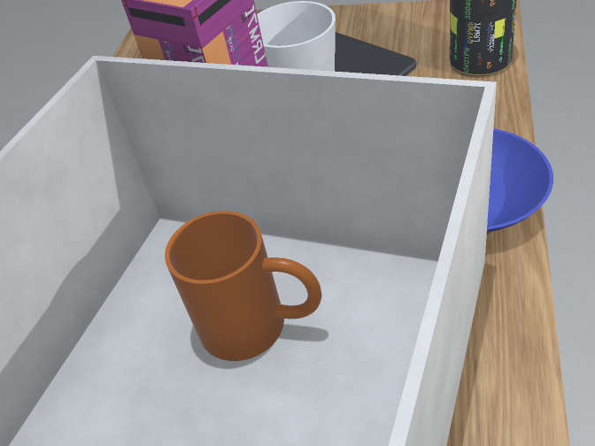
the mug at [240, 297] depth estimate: 45.0 cm.
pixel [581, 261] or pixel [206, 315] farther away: Pixel [581, 261].
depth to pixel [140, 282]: 56.8 cm.
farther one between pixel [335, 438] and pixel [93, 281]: Pixel [93, 281].
